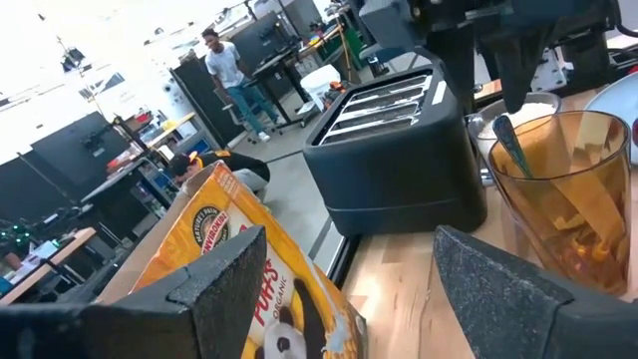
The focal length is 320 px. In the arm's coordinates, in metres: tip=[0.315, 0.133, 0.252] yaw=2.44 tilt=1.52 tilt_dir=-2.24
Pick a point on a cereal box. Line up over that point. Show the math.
Cereal box: at (290, 311)
Where the gripper would land: below the picture
Offset right in the picture ≈ -0.112 m
Offset up in the picture ≈ 0.123 m
Picture right, in the arm's axes = (cos(yaw), sin(yaw)) = (cos(2.44), sin(2.44)) = (-0.764, 0.645)
Picture up, in the arm's axes = (-sin(yaw), cos(yaw)) = (-0.645, -0.764)
Move = offset right × picture right + offset up × picture up = -0.112 × (-0.764, 0.645) + 0.123 × (-0.645, -0.764) = (0.006, -0.166) m
New position = tip + move = (0.315, 0.133) + (0.006, -0.166) = (0.321, -0.033) m
Distance to move = √(0.006² + (-0.166)²) = 0.166 m
Lined up to begin with (within 0.02 m)? 0.166 ≥ 0.02, so no
